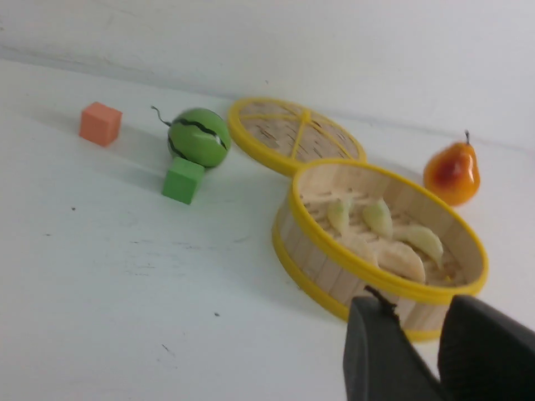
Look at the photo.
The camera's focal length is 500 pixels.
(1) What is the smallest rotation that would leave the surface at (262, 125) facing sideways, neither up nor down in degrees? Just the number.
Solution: 74
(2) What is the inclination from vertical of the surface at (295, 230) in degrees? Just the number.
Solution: 4
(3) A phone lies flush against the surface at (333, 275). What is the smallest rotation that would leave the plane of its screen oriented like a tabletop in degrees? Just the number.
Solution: 90
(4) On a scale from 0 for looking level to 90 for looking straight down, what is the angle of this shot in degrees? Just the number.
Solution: 30
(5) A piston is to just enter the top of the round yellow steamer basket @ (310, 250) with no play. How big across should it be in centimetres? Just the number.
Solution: 22
